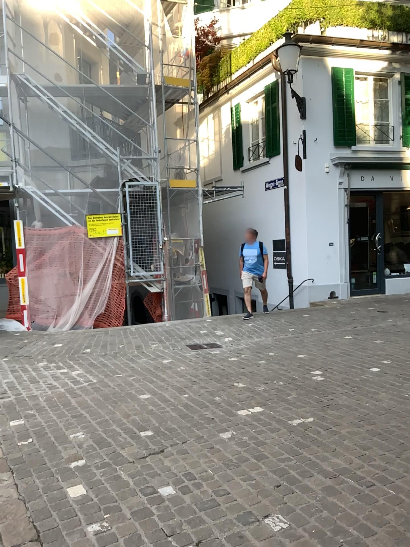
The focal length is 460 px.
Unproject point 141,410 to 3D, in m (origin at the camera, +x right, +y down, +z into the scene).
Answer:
(-0.52, 1.18, 3.76)

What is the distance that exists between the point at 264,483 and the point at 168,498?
533 mm

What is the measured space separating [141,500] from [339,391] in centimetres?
227

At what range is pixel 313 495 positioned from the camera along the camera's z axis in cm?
236

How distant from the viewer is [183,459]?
9.33 feet

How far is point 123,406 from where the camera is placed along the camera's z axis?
3.89 metres

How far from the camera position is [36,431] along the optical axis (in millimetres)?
3404

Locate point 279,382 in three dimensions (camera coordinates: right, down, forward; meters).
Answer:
(0.73, 1.11, 4.41)

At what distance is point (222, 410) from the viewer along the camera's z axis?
145 inches

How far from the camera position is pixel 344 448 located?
288cm

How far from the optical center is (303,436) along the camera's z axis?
10.2 ft

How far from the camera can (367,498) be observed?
2.30 metres

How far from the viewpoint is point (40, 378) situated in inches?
193

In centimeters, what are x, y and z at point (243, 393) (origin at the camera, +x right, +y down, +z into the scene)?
(36, 113, 411)
